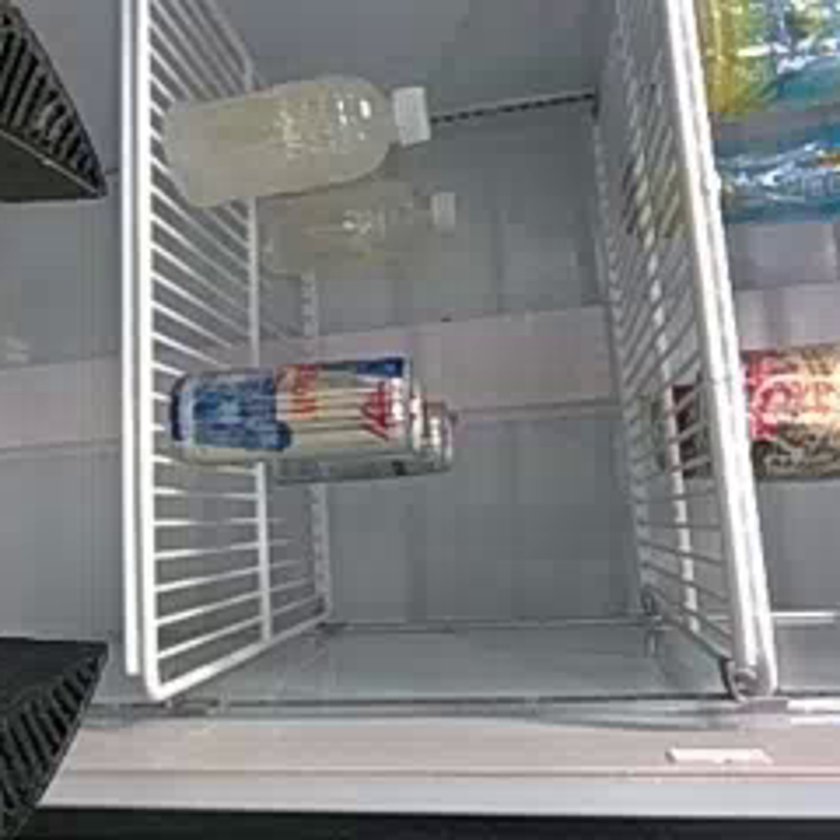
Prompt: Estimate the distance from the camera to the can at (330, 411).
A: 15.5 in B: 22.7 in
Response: A

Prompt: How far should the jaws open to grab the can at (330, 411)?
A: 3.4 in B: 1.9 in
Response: B

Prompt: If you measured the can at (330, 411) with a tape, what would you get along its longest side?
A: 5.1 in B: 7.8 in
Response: A

